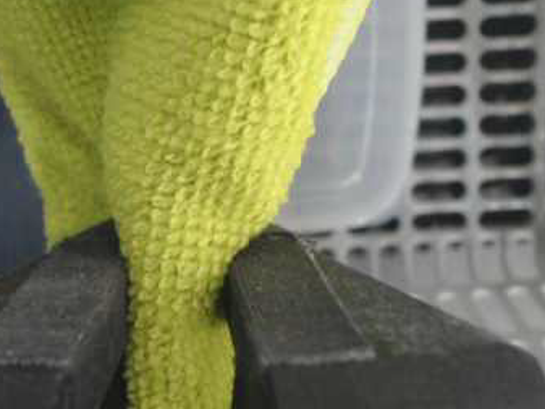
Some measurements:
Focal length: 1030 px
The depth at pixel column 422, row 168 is forty-five centimetres.
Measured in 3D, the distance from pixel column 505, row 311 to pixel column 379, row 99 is thirteen centimetres.
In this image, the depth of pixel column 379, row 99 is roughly thirty-five centimetres.
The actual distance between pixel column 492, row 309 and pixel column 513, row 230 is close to five centimetres.
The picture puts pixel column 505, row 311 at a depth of forty-two centimetres.
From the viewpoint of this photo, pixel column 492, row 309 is forty-three centimetres away.
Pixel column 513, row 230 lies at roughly forty-six centimetres from the camera.
